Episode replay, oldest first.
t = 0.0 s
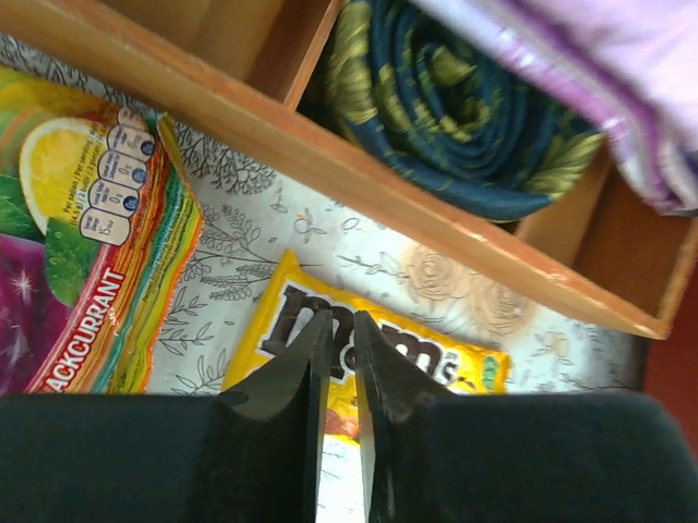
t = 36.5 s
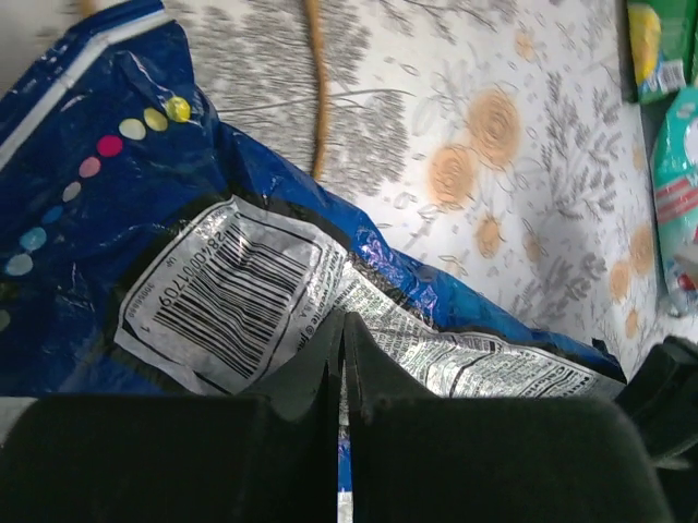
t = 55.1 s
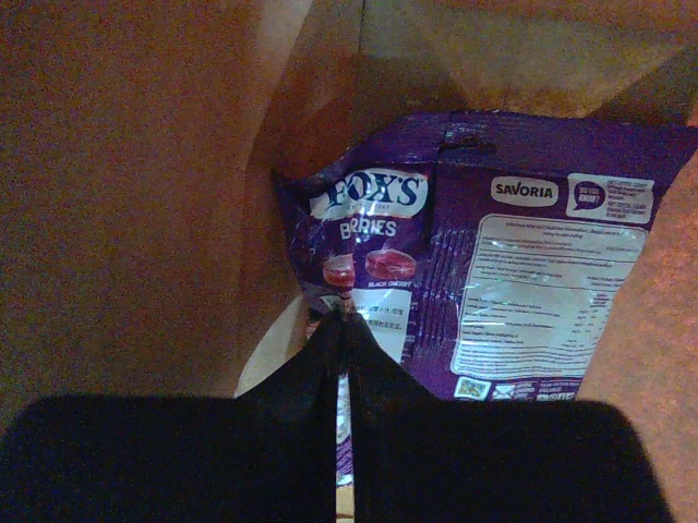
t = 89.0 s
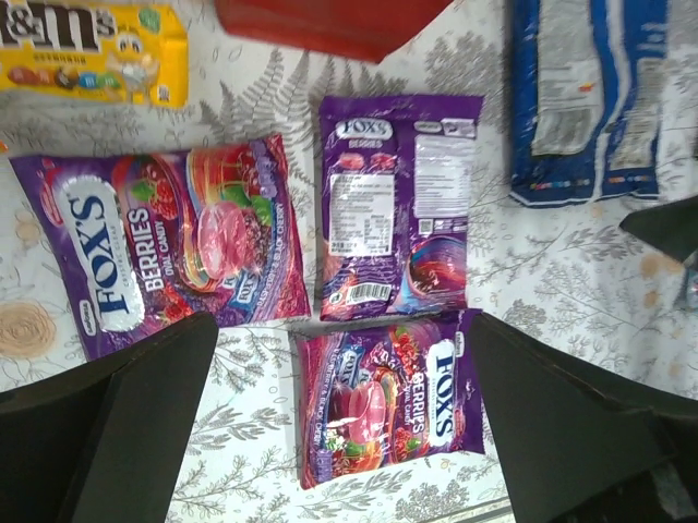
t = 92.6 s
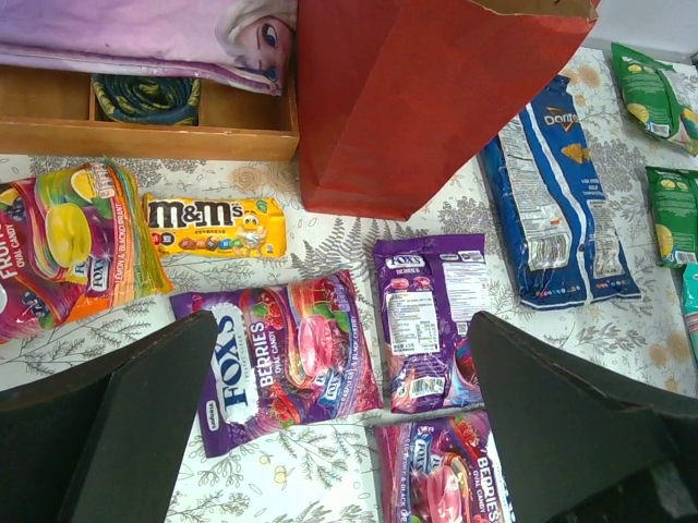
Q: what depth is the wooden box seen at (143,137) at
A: The depth is 364 mm.
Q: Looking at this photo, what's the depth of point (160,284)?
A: About 351 mm.
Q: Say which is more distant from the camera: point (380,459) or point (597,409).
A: Point (380,459) is the farther one.
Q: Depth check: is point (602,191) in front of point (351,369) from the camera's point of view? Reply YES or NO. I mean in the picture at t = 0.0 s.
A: NO
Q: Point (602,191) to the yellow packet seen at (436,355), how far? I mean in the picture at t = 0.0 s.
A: The distance is about 126 mm.
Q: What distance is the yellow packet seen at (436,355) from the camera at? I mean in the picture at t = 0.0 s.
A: The depth is 168 mm.
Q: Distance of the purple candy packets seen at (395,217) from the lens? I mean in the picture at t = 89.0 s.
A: 320 mm.
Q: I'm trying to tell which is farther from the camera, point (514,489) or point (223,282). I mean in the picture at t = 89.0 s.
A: It's point (223,282).
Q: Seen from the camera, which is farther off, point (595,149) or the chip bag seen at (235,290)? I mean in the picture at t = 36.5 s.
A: Point (595,149), I'd say.
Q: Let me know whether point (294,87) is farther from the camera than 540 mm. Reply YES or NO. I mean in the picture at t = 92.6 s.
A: NO
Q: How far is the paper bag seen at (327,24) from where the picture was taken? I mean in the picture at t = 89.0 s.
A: 256 mm.
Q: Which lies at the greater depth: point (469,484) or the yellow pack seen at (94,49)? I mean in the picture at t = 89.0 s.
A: Point (469,484), it's more distant.
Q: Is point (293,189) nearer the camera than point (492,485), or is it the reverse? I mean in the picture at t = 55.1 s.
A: It looks like point (492,485) is nearer.
